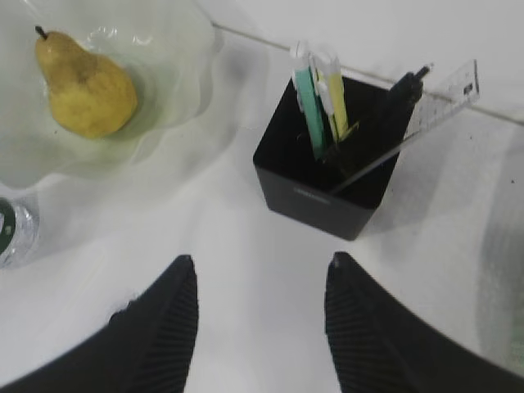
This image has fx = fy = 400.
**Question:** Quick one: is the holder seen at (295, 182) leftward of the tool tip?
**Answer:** no

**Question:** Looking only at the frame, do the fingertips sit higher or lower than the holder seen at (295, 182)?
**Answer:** lower

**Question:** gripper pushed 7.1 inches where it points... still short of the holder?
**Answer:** no

